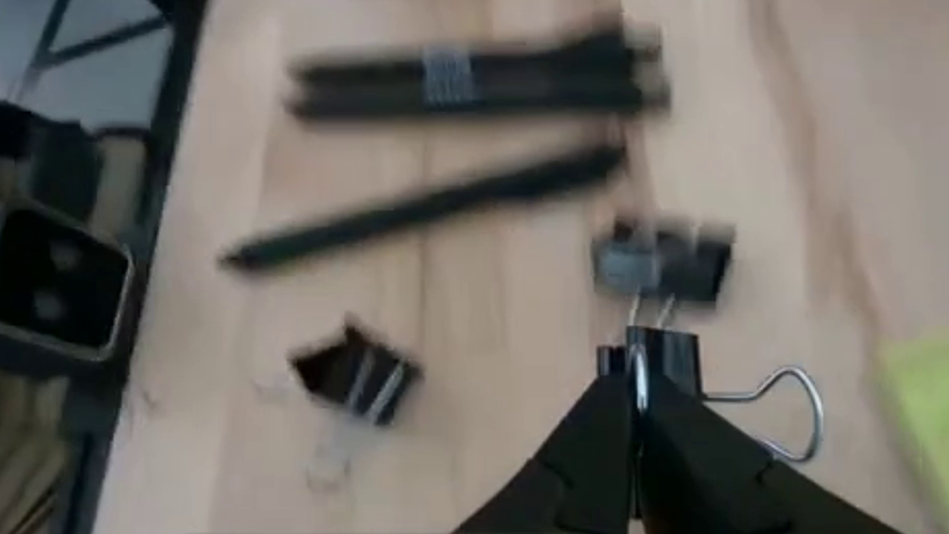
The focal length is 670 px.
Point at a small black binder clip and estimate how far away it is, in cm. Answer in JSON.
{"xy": [355, 374], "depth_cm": 16.5}
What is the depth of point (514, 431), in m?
0.172
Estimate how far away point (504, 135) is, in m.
0.214
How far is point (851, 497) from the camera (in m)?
0.143
